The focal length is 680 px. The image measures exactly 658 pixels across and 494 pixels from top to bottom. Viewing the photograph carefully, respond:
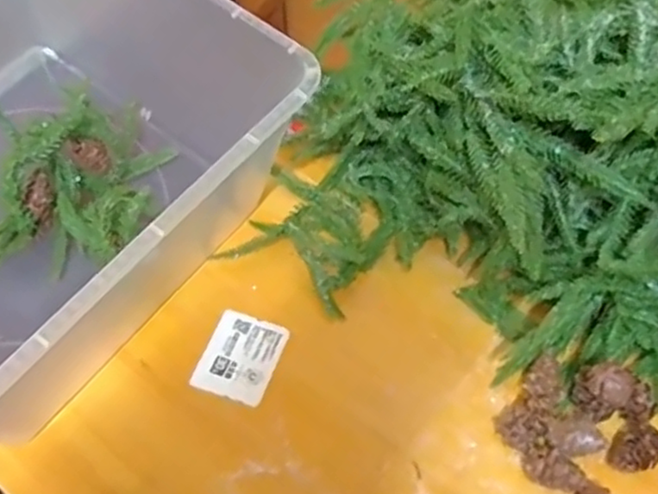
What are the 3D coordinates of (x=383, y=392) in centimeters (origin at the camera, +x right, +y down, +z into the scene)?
(3.5, 9.3, 43.5)

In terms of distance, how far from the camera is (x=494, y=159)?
1.313ft

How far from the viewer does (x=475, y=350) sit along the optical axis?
1.472 feet

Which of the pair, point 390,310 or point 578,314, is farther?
point 390,310

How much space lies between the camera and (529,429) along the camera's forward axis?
39.9 centimetres

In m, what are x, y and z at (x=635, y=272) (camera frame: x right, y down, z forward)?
(0.174, 0.015, 0.388)

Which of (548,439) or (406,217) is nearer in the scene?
(548,439)

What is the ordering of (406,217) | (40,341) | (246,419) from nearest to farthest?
(40,341)
(246,419)
(406,217)

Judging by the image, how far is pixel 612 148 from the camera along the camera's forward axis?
41.1 cm

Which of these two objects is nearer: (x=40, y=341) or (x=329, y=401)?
(x=40, y=341)

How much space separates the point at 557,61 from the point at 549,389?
0.638ft

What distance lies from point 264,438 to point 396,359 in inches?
3.90

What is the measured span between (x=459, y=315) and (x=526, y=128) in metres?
0.136

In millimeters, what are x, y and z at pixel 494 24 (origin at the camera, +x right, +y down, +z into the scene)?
(97, -130, 399)

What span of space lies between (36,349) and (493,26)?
30.3 cm

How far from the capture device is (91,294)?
0.323 m

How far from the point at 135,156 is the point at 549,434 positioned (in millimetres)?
354

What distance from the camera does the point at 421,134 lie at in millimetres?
457

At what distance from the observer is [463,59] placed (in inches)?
15.82

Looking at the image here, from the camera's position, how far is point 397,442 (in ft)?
1.366

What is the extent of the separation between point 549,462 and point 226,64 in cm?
38.8

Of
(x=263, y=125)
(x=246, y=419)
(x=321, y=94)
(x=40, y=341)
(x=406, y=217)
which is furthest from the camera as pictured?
(x=321, y=94)

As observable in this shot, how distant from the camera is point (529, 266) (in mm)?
418
